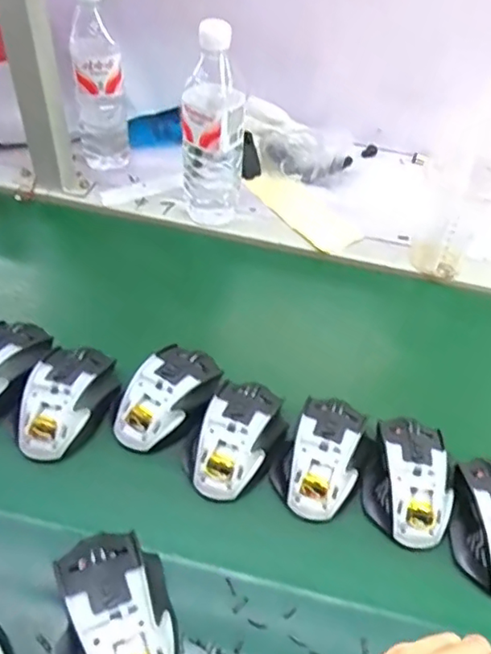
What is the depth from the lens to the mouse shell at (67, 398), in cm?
52.3
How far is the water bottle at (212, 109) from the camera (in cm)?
66.0
